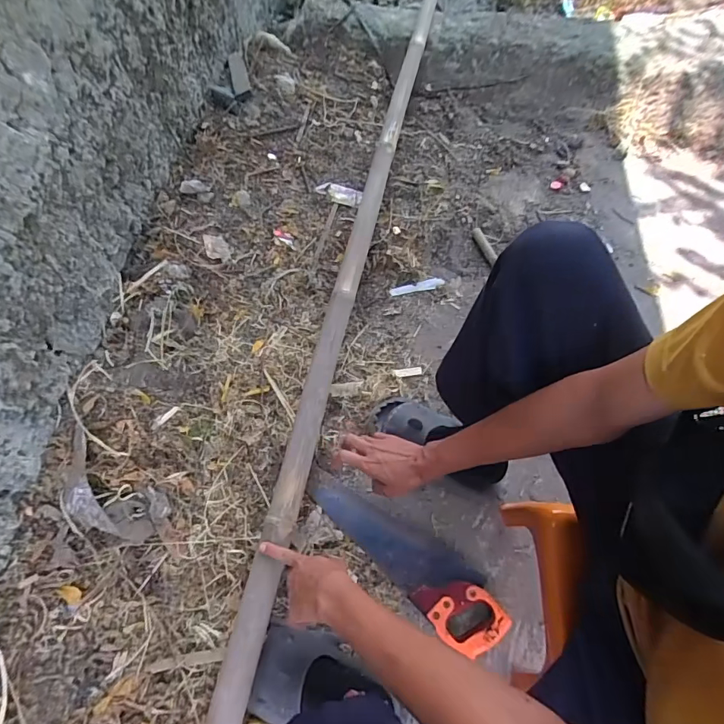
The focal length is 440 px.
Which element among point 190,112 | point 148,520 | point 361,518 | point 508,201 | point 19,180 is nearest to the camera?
point 19,180

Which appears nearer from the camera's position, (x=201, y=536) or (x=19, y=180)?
(x=19, y=180)

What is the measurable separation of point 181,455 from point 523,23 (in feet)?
5.715

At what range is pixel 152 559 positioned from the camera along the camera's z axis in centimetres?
79.1

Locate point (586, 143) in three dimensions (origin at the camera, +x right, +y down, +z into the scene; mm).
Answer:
(752, -734, 1483)

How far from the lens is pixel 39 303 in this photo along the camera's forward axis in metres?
0.731

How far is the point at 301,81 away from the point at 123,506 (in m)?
1.295

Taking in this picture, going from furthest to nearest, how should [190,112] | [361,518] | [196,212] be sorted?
[190,112]
[196,212]
[361,518]

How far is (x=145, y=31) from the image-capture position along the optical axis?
904 millimetres

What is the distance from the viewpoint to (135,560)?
2.556 ft

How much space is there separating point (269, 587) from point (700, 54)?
216.7 centimetres

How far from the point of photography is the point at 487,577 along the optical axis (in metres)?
0.849

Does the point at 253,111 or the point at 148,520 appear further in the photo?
the point at 253,111

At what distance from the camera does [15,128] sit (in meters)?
0.644

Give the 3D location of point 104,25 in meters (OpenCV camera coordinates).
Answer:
(-0.465, -0.608, 0.798)

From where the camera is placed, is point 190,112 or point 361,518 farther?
point 190,112

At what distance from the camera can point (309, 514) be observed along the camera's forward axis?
85.6 cm

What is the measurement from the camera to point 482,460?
598 millimetres

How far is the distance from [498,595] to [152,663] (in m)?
0.614

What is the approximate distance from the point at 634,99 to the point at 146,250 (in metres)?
1.631

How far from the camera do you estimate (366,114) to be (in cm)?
137.8

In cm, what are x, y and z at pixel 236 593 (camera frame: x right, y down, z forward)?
(-22.1, 40.8, 77.8)

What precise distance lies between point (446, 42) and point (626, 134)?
0.680 meters
